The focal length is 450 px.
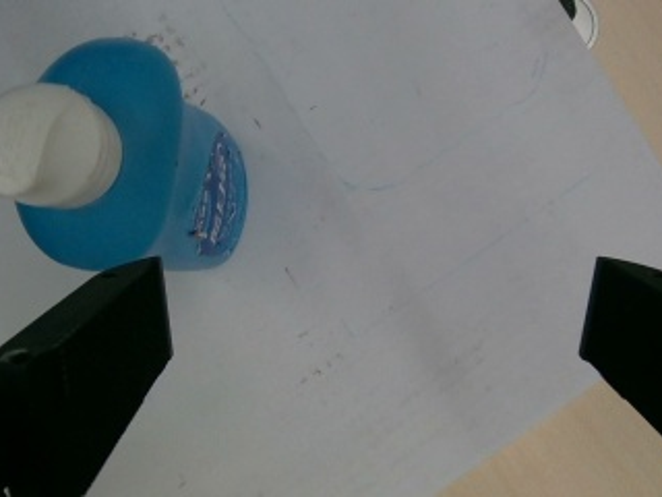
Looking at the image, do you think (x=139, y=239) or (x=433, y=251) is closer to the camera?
(x=139, y=239)

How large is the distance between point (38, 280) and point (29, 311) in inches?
0.86

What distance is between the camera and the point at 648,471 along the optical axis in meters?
0.33

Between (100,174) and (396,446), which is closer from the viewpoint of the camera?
(100,174)

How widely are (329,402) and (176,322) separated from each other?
11.9cm

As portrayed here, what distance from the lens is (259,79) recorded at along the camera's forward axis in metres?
0.31

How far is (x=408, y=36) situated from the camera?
0.32 m

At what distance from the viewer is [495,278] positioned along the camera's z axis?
314 millimetres

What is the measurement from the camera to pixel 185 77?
30.9 centimetres

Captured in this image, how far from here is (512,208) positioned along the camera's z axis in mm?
316

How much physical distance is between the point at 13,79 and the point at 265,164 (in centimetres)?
18.1

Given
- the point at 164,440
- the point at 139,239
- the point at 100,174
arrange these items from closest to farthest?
the point at 100,174 → the point at 139,239 → the point at 164,440

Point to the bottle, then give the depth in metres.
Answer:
(118, 158), 0.136 metres

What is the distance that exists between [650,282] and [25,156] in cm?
14.0

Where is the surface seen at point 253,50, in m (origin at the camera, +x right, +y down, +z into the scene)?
(-0.054, -0.137, 0.311)

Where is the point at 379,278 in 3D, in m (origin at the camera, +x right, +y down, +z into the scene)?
(0.034, 0.021, 0.312)

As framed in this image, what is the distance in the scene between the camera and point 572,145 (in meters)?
0.32

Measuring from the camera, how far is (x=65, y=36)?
1.006ft
